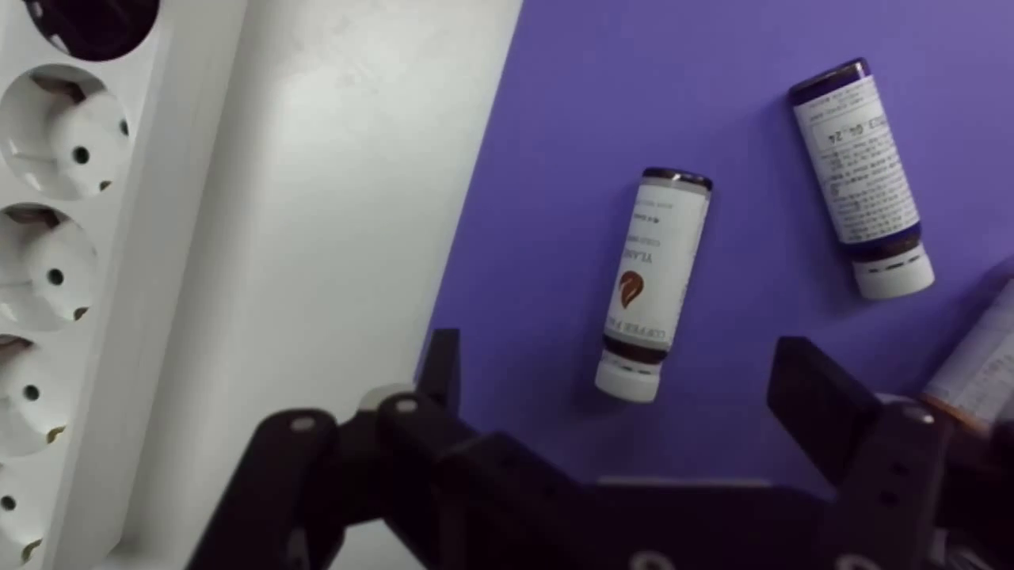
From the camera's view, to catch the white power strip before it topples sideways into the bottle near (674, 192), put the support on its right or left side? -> right
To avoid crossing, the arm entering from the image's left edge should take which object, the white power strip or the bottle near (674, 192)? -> the white power strip
